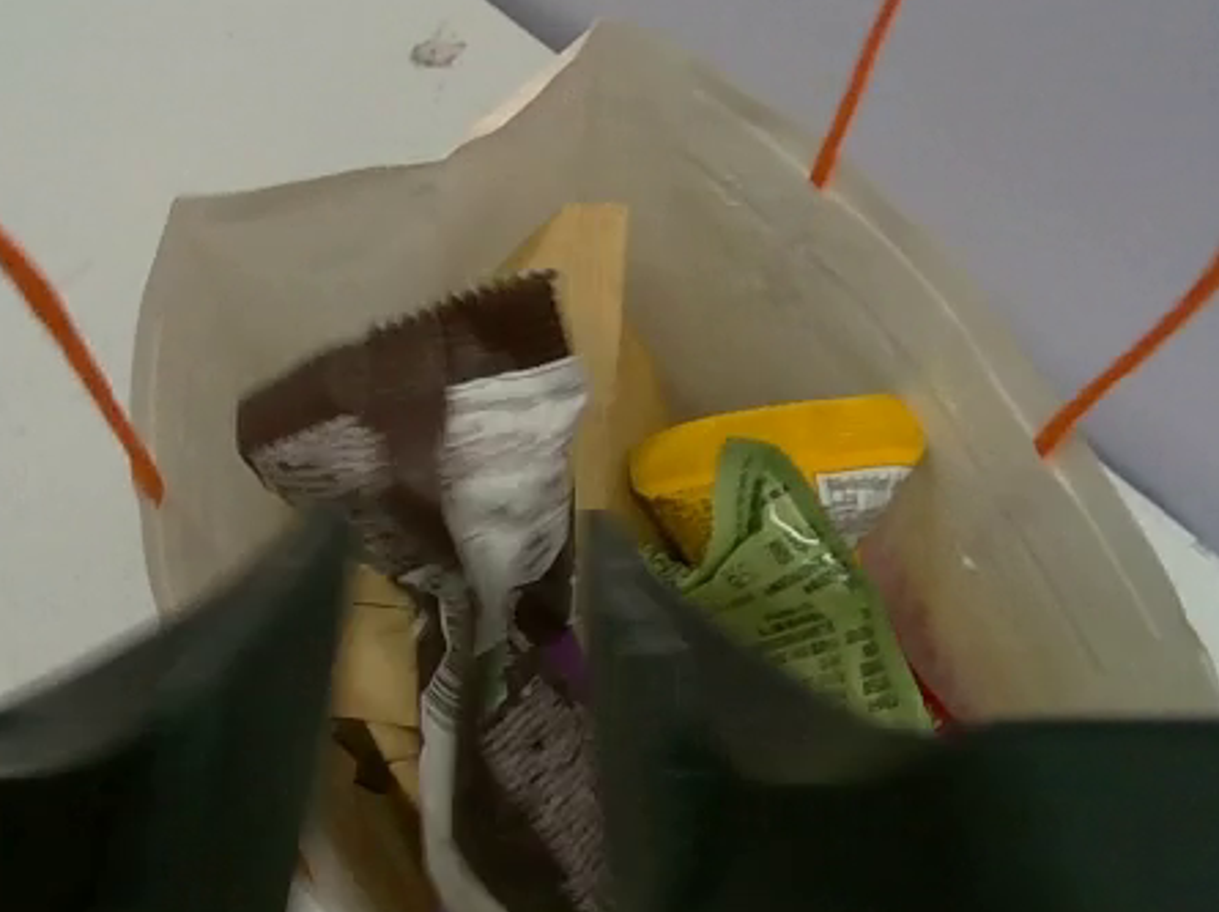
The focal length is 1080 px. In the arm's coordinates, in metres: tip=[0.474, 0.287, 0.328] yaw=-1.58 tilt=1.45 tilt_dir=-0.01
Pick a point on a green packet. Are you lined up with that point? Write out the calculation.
Green packet: at (795, 606)
Spot straight below the gripper: (471, 639)
Error right in the picture: about 0.059 m
Error up in the picture: about 0.010 m
Picture right, in the arm's axes = (cos(yaw), sin(yaw)) = (cos(-1.58), sin(-1.58)) = (-0.009, -1.000)
Picture up, in the arm's axes = (-sin(yaw), cos(yaw)) = (1.000, -0.009)
Move = error right * picture right + error up * picture up = 0.059 * (-0.009, -1.000) + 0.010 * (1.000, -0.009) = (0.009, -0.059) m
Target = tip + move = (0.474, 0.287) + (0.009, -0.059) = (0.483, 0.228) m
Distance to move = sqrt(0.009^2 + (-0.059)^2) = 0.060 m
Lined up (within 0.02 m)? 0.060 >= 0.02, so no
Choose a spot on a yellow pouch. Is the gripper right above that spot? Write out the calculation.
Yellow pouch: at (825, 428)
Spot straight below the gripper: (471, 639)
Error right in the picture: about 0.075 m
Error up in the picture: about 0.058 m
Picture right, in the arm's axes = (cos(yaw), sin(yaw)) = (cos(-1.58), sin(-1.58)) = (-0.009, -1.000)
Picture up, in the arm's axes = (-sin(yaw), cos(yaw)) = (1.000, -0.009)
Move = error right * picture right + error up * picture up = 0.075 * (-0.009, -1.000) + 0.058 * (1.000, -0.009) = (0.057, -0.076) m
Target = tip + move = (0.474, 0.287) + (0.057, -0.076) = (0.531, 0.211) m
Distance to move = sqrt(0.057^2 + (-0.076)^2) = 0.095 m
Lined up (within 0.02 m)? 0.095 >= 0.02, so no
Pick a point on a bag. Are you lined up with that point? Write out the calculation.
Bag: at (809, 291)
Spot straight below the gripper: (471, 639)
Error right in the picture: about 0.076 m
Error up in the picture: about 0.092 m
Picture right, in the arm's axes = (cos(yaw), sin(yaw)) = (cos(-1.58), sin(-1.58)) = (-0.009, -1.000)
Picture up, in the arm's axes = (-sin(yaw), cos(yaw)) = (1.000, -0.009)
Move = error right * picture right + error up * picture up = 0.076 * (-0.009, -1.000) + 0.092 * (1.000, -0.009) = (0.091, -0.077) m
Target = tip + move = (0.474, 0.287) + (0.091, -0.077) = (0.565, 0.210) m
Distance to move = sqrt(0.091^2 + (-0.077)^2) = 0.119 m
Lined up (within 0.02 m)? 0.119 >= 0.02, so no
